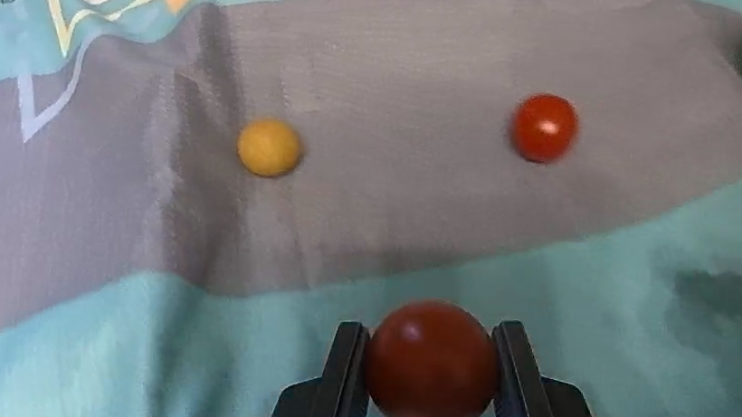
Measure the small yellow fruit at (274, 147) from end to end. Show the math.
Real span ~ 2.8 cm
Edges: (237, 147), (302, 147)
Span in pixels = 302 - 237 = 65 px
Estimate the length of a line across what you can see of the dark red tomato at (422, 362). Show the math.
Real span ~ 2.7 cm
Edges: (377, 328), (485, 409)
Span in pixels = sqrt((485 - 377)**2 + (409 - 328)**2) = 135 px
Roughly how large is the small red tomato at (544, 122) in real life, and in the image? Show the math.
Real span ~ 3.2 cm
Edges: (532, 161), (554, 95)
Span in pixels = sqrt((554 - 532)**2 + (161 - 95)**2) = 70 px
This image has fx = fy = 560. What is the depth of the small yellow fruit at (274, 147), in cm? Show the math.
Distance from the camera = focal length * real span / span in pixels = 560 * 2.8 / 65 = 24.1 cm
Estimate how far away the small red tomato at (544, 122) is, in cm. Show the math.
Distance from the camera = focal length * real span / span in pixels = 560 * 3.2 / 70 = 25.6 cm
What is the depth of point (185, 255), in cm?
18.4
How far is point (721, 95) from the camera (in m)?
0.27
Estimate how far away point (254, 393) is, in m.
0.17
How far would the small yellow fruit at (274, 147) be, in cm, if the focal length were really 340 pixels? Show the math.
Distance from the camera = focal length * real span / span in pixels = 340 * 2.8 / 65 = 14.6 cm
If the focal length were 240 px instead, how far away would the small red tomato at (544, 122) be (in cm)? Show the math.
Distance from the camera = focal length * real span / span in pixels = 240 * 3.2 / 70 = 11.0 cm
